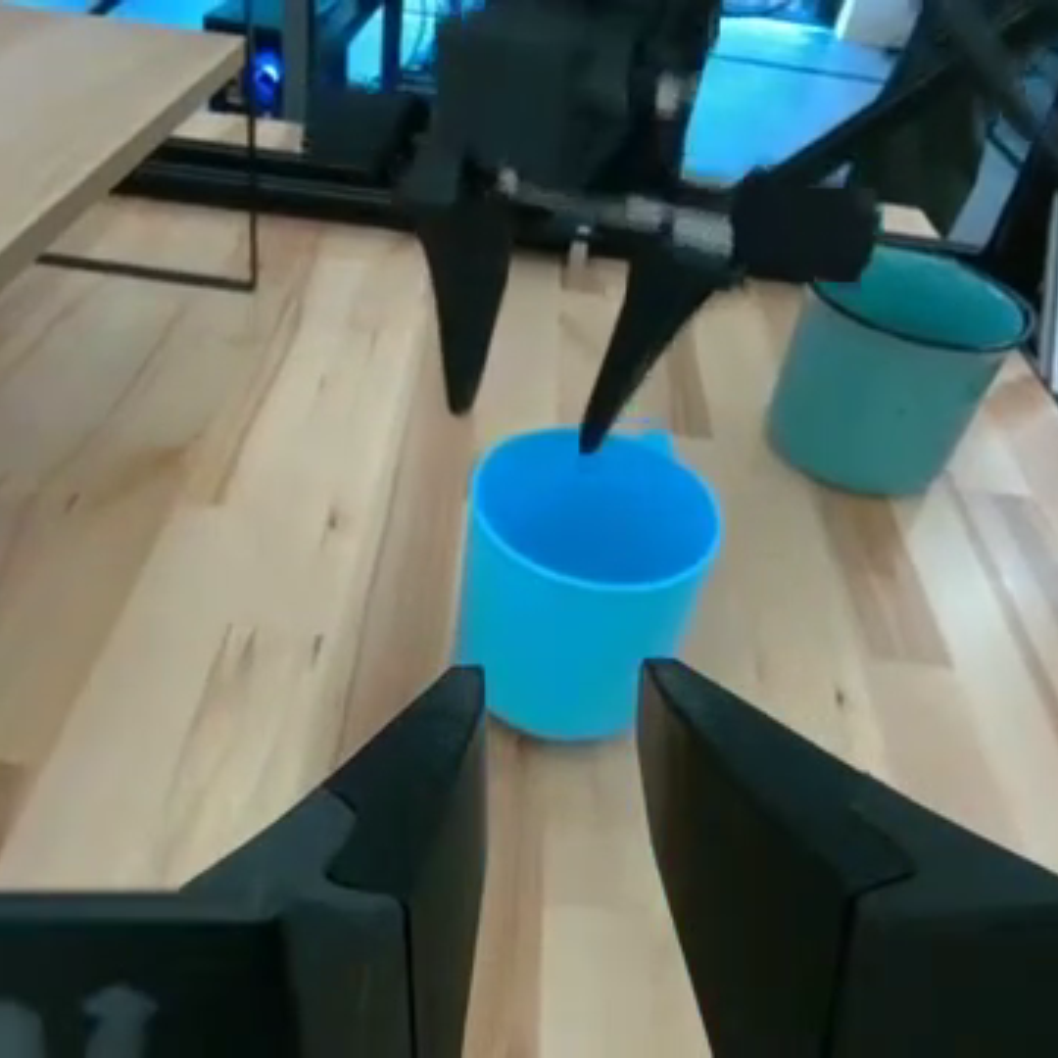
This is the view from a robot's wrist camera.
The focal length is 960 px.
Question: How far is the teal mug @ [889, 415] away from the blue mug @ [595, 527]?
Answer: 19.0 cm

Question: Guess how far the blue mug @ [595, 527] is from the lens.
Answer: 37.1 cm

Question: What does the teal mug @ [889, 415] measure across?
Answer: 9.6 cm

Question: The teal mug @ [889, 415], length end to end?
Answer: 13.5 cm

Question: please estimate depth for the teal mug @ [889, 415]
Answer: 46.4 cm

